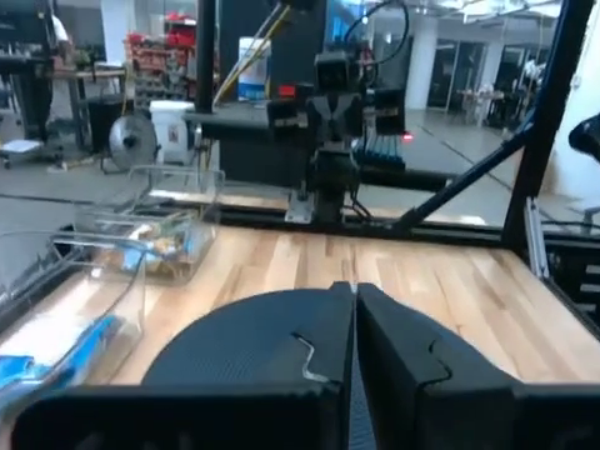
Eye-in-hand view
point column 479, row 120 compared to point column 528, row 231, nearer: point column 528, row 231
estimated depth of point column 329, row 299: 92mm
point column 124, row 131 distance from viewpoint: 3579mm
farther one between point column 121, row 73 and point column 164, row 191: point column 121, row 73
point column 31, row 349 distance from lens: 385mm
